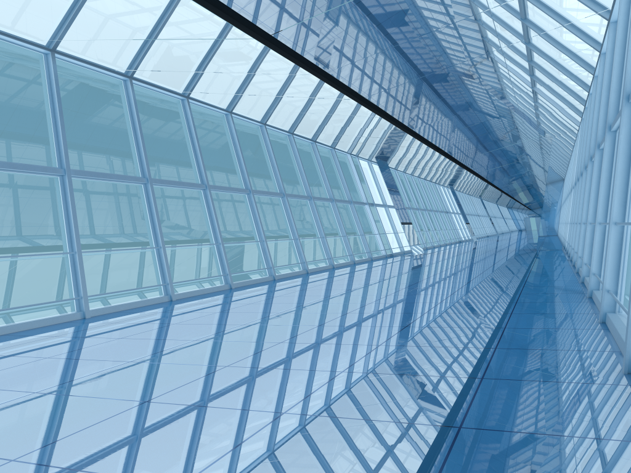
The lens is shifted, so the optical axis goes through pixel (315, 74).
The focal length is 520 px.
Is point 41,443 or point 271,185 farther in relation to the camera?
point 271,185

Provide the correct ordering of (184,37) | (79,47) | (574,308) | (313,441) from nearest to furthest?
1. (313,441)
2. (574,308)
3. (184,37)
4. (79,47)

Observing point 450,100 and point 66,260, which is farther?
point 66,260

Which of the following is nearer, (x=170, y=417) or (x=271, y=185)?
(x=170, y=417)

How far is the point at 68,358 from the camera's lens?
491 centimetres

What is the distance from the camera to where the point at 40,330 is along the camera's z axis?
6780 millimetres

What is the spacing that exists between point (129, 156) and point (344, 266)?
3506cm

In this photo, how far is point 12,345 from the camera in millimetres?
5801

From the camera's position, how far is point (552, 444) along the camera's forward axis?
241 cm

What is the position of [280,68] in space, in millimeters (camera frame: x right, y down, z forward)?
(-570, -98, 8542)

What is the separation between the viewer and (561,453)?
2.30 m

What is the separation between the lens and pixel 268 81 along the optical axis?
32.1 ft

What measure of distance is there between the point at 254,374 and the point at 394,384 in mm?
1113

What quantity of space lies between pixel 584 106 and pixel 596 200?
8.58 m

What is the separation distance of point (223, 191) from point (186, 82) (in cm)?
337

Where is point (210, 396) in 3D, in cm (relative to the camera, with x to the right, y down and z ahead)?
(-69, 213, 344)

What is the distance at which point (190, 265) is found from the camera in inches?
1581

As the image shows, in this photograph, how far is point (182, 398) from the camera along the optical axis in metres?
3.45

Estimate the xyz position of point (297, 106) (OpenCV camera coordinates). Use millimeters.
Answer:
(-425, 754, 12203)

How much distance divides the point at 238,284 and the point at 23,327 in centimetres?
535

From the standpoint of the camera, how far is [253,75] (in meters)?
9.40

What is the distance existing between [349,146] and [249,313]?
13.3 m

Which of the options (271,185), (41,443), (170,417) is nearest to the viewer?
(41,443)
